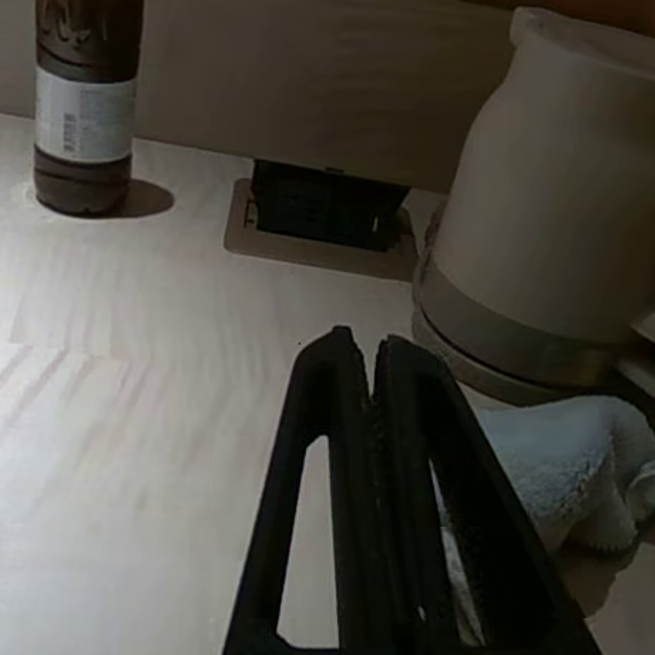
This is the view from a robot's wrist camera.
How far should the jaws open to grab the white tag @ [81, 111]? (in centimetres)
5.9 centimeters
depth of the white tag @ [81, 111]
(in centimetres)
56.9 centimeters
